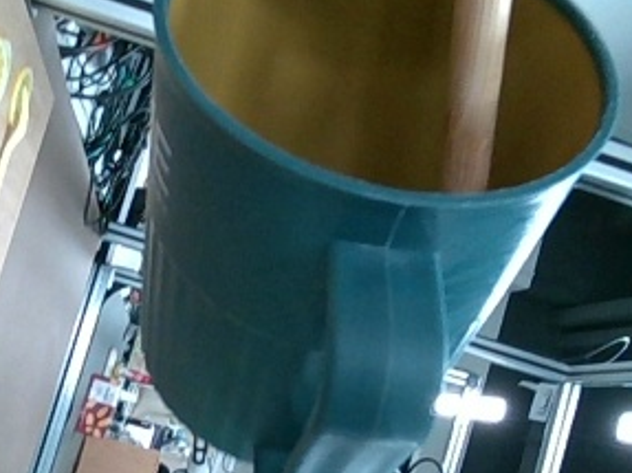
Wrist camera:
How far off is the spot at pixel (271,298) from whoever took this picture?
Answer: ~149 mm
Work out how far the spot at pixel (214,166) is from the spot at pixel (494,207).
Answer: ~44 mm
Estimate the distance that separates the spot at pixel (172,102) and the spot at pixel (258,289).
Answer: ~35 mm
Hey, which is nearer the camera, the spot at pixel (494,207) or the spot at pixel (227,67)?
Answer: the spot at pixel (494,207)
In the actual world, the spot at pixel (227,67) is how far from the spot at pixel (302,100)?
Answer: ~18 mm
